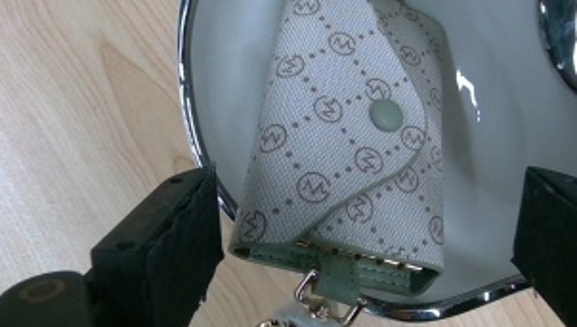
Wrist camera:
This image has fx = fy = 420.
Find the distance between the small beige patterned key pouch seen at x=350, y=127 and the camera.
=> 4.6 inches, roughly.
Estimate how far from the lens the white chrome-rimmed dish seen at x=193, y=79 is.
=> About 4.8 inches from the camera.
What distance is the surface at x=81, y=297 from the camera at?
=> Around 2.5 inches.
camera-to-surface at x=144, y=39 minus camera-to-surface at x=381, y=239?
=> Around 2.9 inches deeper.
The surface at x=190, y=295 further away than the surface at x=230, y=326?
=> no
how much farther is the surface at x=358, y=115 compared to the surface at x=535, y=253
=> Roughly 1.4 inches.
Please estimate how far the small beige patterned key pouch seen at x=350, y=127 lies from the white chrome-rimmed dish seen at x=193, y=79.
=> They're about 1.8 inches apart.
